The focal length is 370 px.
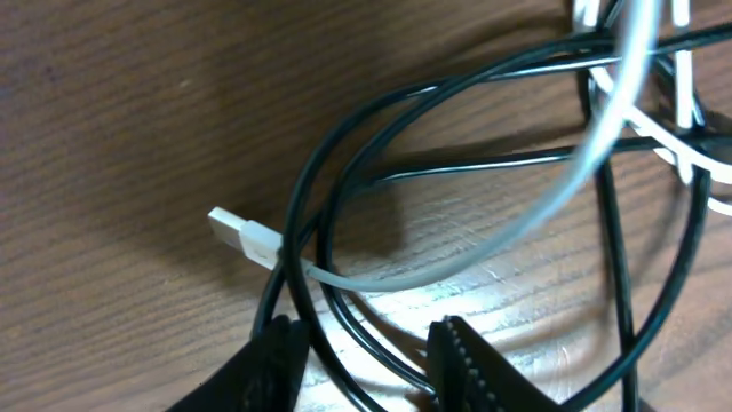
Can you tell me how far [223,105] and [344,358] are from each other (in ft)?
0.30

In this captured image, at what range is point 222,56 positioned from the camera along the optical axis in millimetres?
109

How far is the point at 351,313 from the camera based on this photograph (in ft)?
0.41

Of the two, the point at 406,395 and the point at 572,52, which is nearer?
the point at 572,52

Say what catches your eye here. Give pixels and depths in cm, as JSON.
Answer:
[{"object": "plug", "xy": [244, 232], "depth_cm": 11.5}]

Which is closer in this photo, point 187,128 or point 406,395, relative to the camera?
point 187,128

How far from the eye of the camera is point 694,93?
11.7 centimetres

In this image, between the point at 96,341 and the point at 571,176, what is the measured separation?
0.544ft

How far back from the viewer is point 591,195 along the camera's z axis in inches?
4.82

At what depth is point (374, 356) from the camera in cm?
12.6

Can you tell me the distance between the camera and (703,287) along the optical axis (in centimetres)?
13.1

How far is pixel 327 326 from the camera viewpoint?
0.13 metres

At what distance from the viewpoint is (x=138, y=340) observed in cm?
12.3

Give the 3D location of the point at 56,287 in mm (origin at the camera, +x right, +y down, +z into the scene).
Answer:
(-101, 26, 119)

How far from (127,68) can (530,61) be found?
119 millimetres

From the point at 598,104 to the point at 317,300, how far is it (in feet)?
0.36

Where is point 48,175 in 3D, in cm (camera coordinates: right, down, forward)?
(-9.8, -0.9, 11.2)
